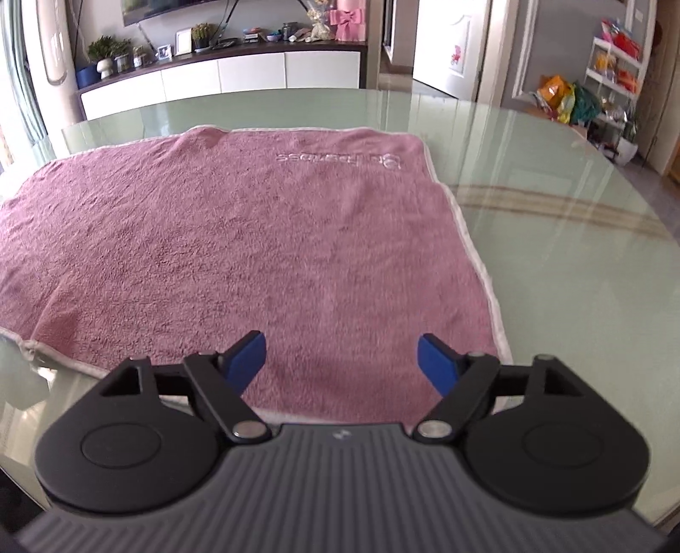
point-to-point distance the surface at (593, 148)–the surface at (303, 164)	54.3 centimeters
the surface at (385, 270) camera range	20.3 centimeters
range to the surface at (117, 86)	132.3 centimeters
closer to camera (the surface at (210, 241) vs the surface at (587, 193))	the surface at (210, 241)
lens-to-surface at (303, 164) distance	29.9 centimeters
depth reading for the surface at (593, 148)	42.8 centimeters
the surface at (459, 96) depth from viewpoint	199.1 centimeters
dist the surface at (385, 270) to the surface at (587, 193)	31.3 centimeters
